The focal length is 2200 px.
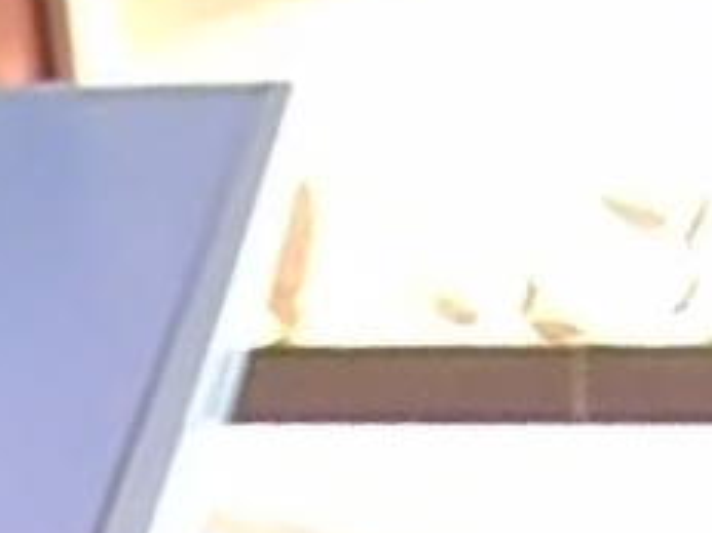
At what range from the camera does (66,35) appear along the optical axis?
2.918 meters

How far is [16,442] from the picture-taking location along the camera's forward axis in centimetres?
93.7

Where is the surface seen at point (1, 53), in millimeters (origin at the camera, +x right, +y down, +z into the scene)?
(-448, -268, 2793)

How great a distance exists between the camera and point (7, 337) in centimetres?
94.9

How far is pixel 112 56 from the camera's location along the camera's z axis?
295.2 cm

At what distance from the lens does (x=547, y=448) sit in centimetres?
288.5

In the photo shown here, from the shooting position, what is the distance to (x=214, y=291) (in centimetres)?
67.9

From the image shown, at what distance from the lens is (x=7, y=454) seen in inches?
36.72

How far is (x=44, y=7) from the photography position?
9.234ft

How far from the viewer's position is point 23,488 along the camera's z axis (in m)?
0.934
